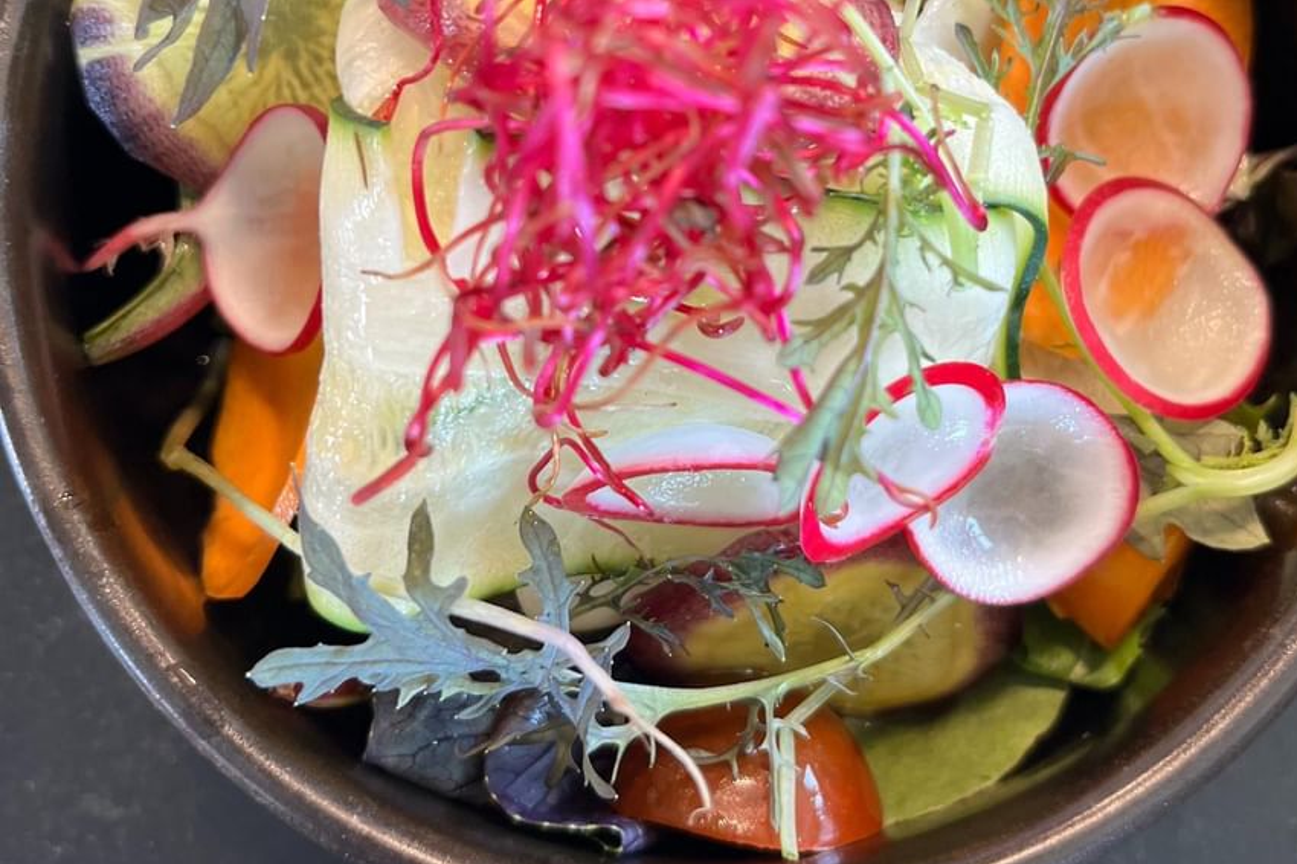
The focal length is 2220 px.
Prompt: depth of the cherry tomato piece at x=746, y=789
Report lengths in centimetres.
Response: 25.2

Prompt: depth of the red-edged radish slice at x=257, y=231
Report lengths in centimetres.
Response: 26.3

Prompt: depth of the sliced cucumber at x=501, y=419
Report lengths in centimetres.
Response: 23.8

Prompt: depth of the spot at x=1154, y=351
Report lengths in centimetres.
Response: 25.9

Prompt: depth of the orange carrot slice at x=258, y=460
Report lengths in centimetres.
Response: 26.4

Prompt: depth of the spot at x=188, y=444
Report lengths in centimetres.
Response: 26.8

